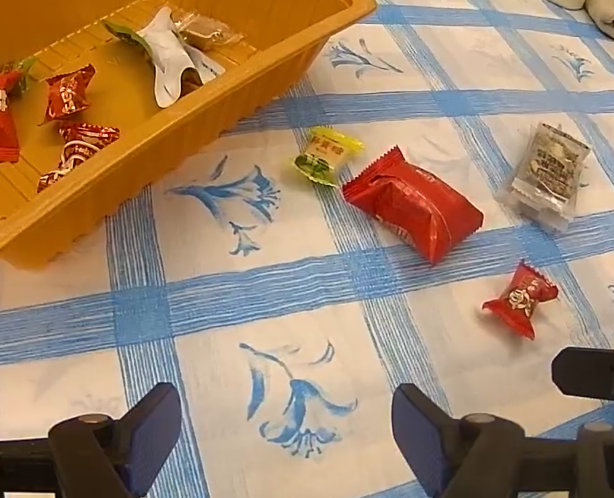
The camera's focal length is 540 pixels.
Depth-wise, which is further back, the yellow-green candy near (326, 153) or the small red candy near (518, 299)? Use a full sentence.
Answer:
Of the pair the yellow-green candy near (326, 153) and the small red candy near (518, 299), the one farther out is the yellow-green candy.
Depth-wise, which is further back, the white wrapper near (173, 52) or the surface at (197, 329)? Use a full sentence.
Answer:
Of the pair the white wrapper near (173, 52) and the surface at (197, 329), the one farther out is the white wrapper near (173, 52).
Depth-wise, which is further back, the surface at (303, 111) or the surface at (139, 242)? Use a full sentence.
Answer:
Of the pair the surface at (303, 111) and the surface at (139, 242), the one farther out is the surface at (303, 111).
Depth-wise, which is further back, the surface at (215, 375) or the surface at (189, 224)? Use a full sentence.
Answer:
Of the pair the surface at (215, 375) and the surface at (189, 224), the one farther out is the surface at (189, 224).
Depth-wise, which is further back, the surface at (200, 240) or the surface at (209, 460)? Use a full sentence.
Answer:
Of the pair the surface at (200, 240) and the surface at (209, 460), the one farther out is the surface at (200, 240).
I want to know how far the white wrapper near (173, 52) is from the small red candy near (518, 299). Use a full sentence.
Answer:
The vector from the white wrapper near (173, 52) to the small red candy near (518, 299) has a length of 24.2 centimeters.
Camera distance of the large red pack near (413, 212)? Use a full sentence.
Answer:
Measured from the camera, the large red pack near (413, 212) is 26.5 centimeters away.
